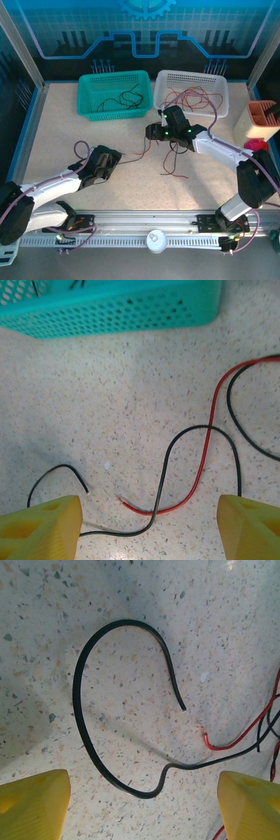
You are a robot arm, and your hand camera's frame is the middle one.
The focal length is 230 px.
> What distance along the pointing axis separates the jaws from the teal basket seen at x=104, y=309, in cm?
Estimated 18 cm.
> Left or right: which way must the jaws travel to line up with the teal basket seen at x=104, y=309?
Left, that's it.
